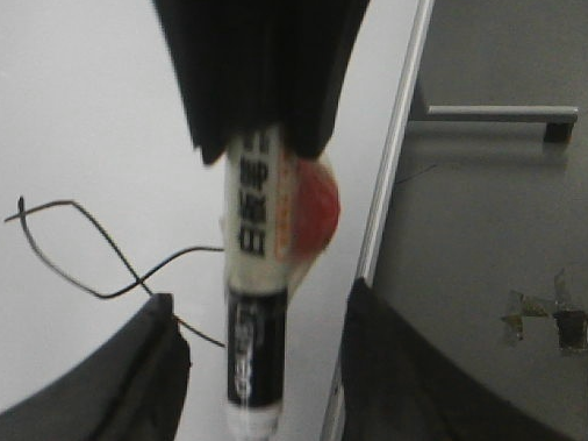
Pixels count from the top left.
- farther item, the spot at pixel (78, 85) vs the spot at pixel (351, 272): the spot at pixel (351, 272)
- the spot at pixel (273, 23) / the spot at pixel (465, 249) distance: 108.5 centimeters
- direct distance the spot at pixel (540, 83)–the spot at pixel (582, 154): 18.1 centimeters
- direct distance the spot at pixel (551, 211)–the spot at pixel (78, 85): 100.7 centimeters
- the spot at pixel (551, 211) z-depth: 113.2 centimeters
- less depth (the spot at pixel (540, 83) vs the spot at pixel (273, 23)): the spot at pixel (273, 23)
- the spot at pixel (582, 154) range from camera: 116.4 centimeters
